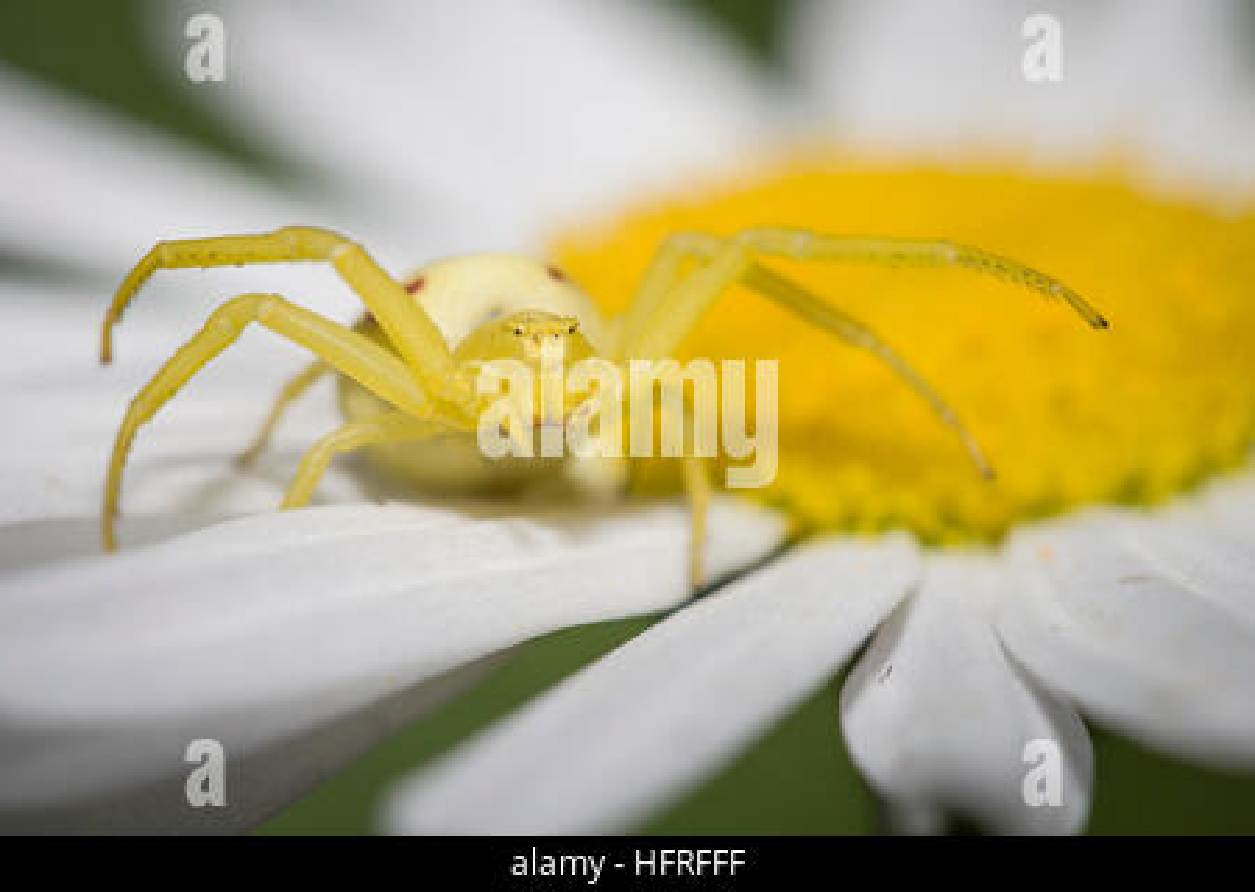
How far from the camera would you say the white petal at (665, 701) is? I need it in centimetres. 3.8 centimetres
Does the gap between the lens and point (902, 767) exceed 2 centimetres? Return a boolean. True
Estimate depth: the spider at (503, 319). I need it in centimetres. 4.5 centimetres
